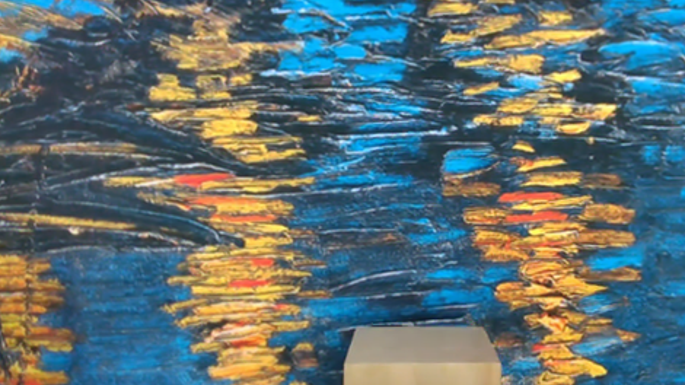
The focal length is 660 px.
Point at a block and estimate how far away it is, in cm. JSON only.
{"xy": [421, 369], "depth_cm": 21.0}
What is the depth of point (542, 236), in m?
0.295
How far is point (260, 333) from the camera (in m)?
0.305
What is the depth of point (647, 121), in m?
0.287
